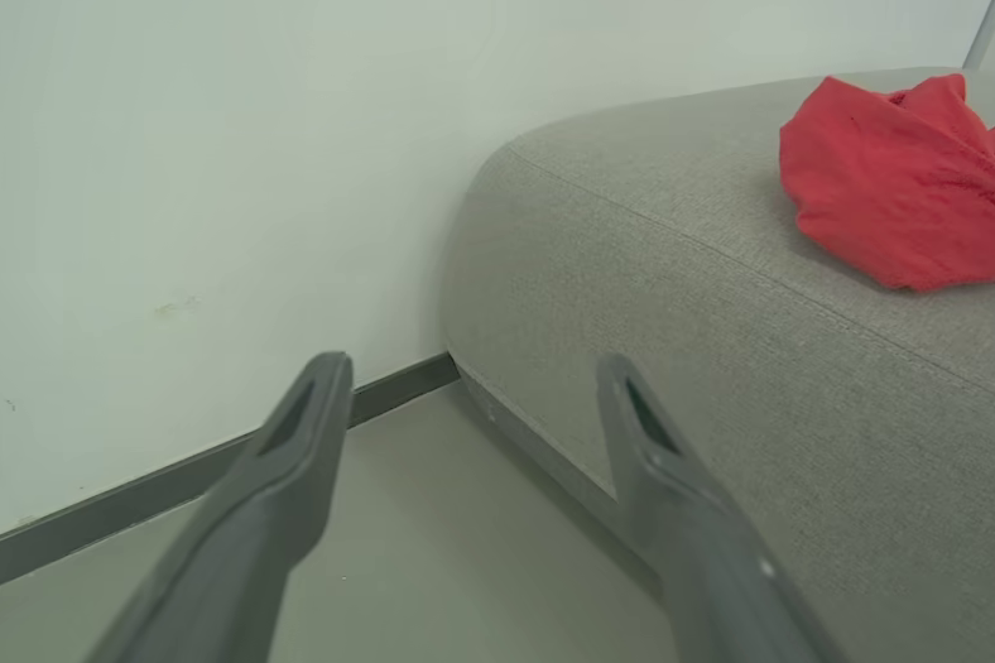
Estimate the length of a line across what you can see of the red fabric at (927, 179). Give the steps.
True size ~ 10.6 cm
Endpoints: (874, 278), (968, 106)
Apparent size = sqrt((968 - 874)**2 + (278 - 106)**2) = 196 px
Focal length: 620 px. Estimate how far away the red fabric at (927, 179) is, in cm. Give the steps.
Depth = focal length * true size / apparent size = 620 * 10.6 / 196 = 33.5 cm
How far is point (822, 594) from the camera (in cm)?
37.7
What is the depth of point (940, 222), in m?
0.33
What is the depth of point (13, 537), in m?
0.51
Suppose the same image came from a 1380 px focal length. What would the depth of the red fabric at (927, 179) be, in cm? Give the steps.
Depth = focal length * true size / apparent size = 1380 * 10.6 / 196 = 74.6 cm
